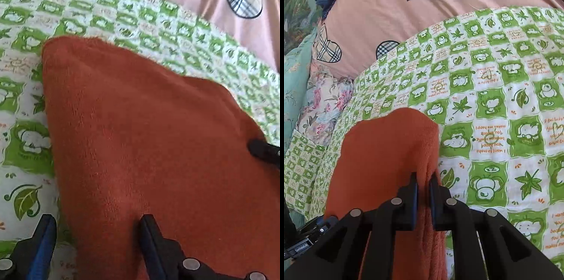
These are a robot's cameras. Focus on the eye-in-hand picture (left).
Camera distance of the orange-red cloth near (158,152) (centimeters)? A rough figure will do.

Estimated at 16 cm.

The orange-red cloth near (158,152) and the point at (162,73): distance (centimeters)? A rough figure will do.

The distance is about 11 cm.

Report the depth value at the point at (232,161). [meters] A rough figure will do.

I'd say 0.20 m.

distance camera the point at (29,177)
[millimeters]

Close to 139 mm.

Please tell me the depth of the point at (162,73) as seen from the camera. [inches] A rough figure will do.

Approximately 9 in.

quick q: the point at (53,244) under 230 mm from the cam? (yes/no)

Yes

